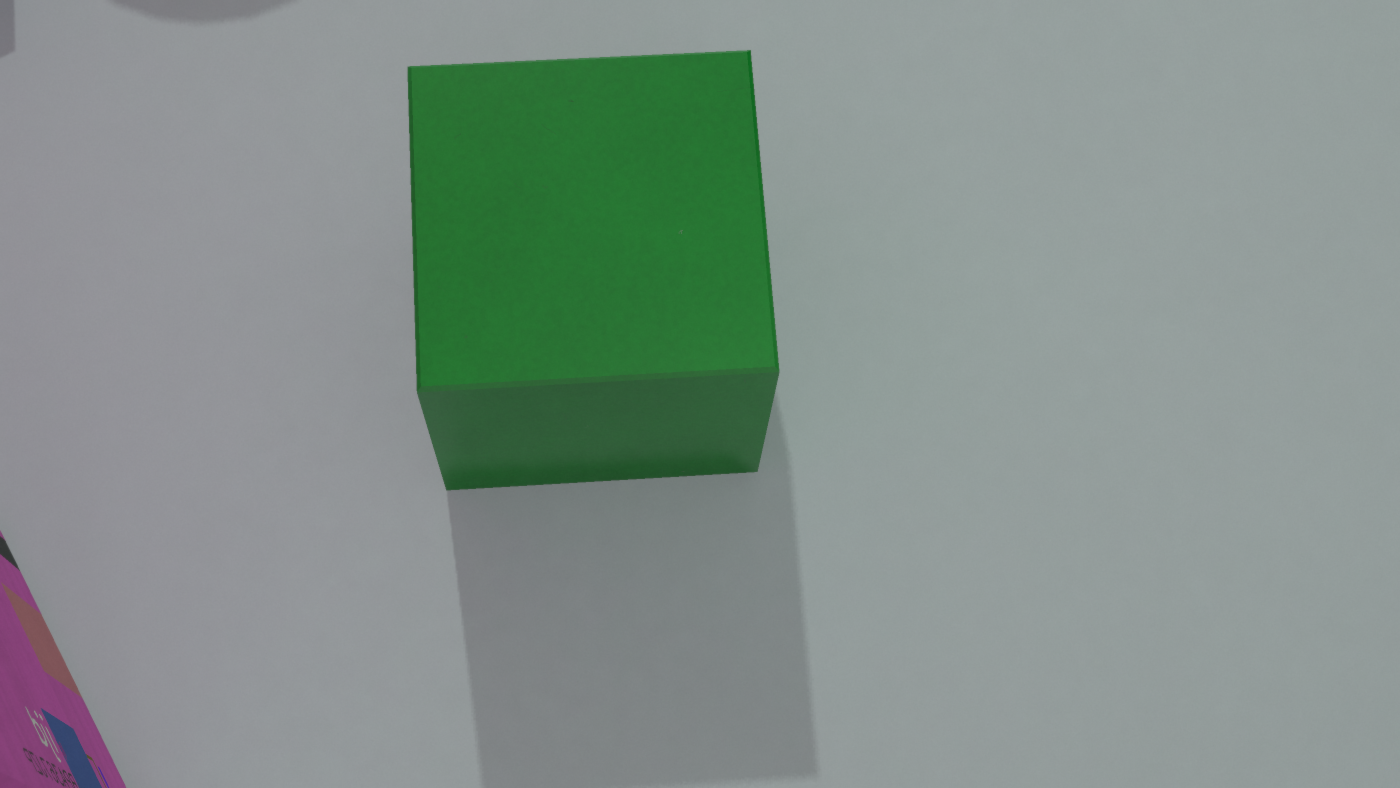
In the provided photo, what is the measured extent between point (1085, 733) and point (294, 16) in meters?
0.148

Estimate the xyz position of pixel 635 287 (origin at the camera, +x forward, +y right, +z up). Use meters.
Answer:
(0.233, -0.007, 0.012)

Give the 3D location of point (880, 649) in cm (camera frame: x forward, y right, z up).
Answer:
(26.3, 2.3, -3.3)

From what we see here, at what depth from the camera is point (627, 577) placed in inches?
10.42

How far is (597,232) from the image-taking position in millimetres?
235

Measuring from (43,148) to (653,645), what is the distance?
0.110m

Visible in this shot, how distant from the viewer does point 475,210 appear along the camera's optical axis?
0.774 feet

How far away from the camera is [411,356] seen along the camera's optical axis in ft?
0.897

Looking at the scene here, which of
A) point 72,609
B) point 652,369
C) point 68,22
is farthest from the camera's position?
point 68,22

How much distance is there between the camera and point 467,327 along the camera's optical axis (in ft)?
0.758

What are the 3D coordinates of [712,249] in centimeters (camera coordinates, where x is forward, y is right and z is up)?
(23.5, 0.1, 1.7)

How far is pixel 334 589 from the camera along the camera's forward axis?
263 millimetres

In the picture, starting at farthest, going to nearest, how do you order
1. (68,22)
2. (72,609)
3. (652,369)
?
(68,22) → (72,609) → (652,369)

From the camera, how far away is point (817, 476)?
27.0cm

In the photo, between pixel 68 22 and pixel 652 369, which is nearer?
pixel 652 369

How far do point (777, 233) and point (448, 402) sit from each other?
0.066 metres

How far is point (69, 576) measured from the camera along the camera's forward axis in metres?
0.262

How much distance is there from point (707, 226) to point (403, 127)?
66 millimetres

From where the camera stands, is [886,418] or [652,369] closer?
[652,369]

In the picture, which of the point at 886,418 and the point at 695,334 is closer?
the point at 695,334

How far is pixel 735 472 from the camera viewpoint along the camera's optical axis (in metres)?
0.269
